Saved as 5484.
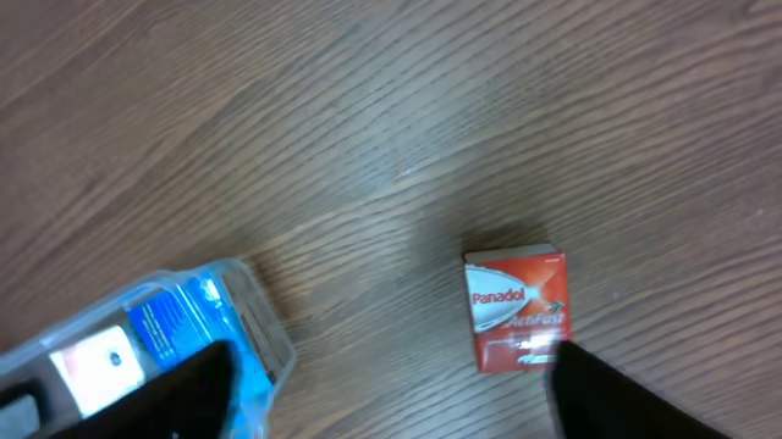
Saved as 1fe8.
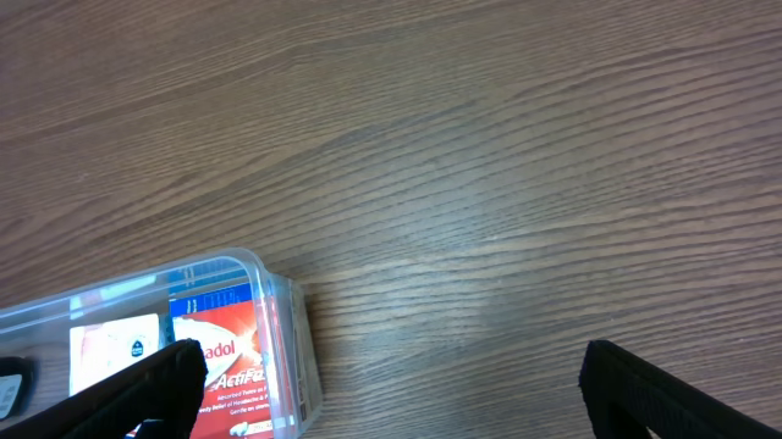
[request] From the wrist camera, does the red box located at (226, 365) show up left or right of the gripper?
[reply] For the red box located at (226, 365), it's left.
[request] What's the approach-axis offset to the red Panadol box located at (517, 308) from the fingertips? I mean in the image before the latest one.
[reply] 16.3 cm from the fingertips.
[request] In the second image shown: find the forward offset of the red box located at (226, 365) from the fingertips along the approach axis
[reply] That'd be 11.9 cm.
